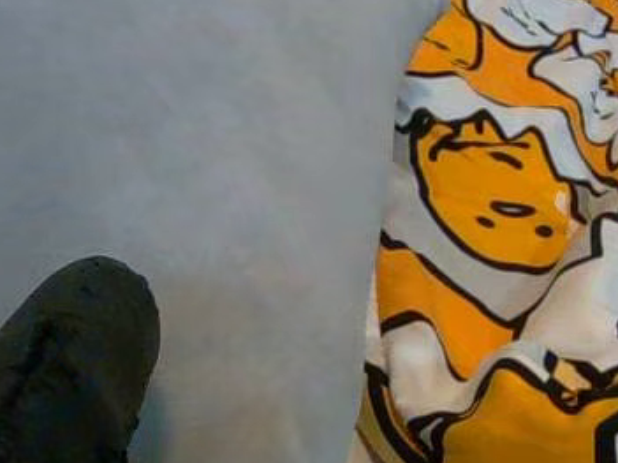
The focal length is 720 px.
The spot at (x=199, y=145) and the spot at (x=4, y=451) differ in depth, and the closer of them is the spot at (x=4, y=451).
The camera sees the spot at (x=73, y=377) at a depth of 7 cm.
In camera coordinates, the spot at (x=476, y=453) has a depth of 22 cm.
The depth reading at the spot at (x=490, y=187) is 41 cm.
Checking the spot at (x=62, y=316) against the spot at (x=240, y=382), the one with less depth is the spot at (x=62, y=316).
